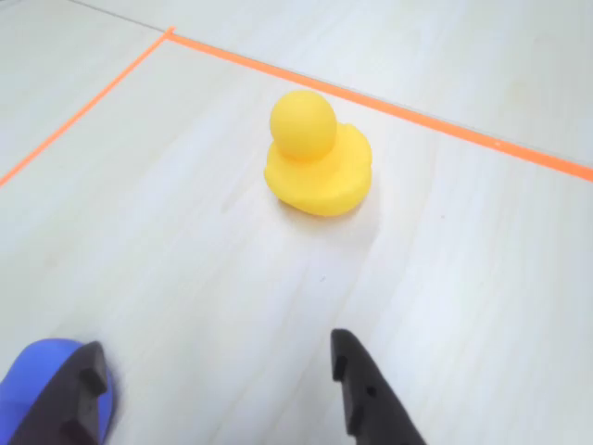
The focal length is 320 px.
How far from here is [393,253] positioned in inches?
6.79

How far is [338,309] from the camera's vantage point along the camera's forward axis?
0.16m

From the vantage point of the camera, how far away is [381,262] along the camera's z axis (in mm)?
170

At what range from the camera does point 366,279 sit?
0.17 meters

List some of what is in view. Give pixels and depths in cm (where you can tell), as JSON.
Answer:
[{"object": "yellow duck", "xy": [318, 158]}, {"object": "blue duck", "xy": [41, 388]}, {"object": "orange tape", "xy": [389, 109], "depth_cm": 22.8}]

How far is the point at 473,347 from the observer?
0.14 meters

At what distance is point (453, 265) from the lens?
162 mm
